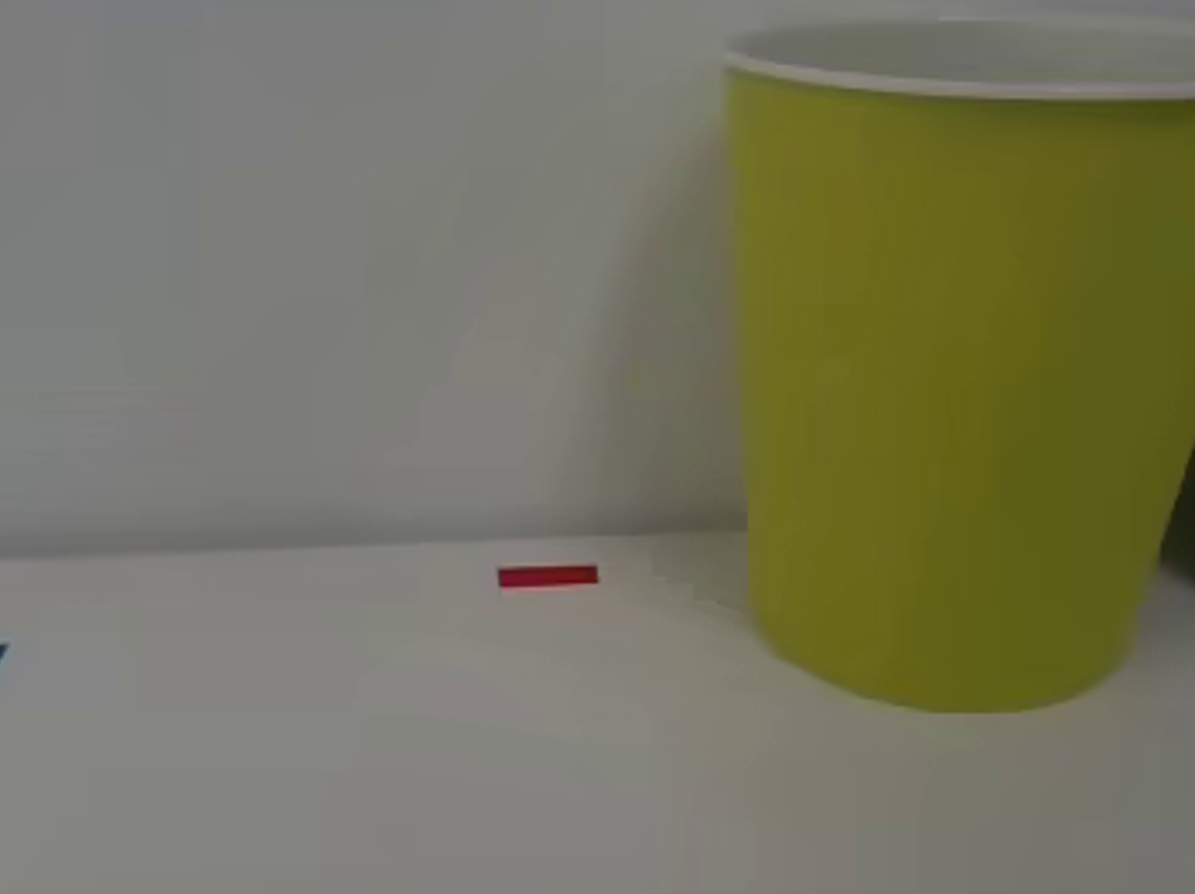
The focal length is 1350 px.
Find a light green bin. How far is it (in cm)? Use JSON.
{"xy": [991, 363], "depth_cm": 43.2}
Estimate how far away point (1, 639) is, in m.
0.57
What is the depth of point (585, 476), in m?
0.64
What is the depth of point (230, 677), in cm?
54.4
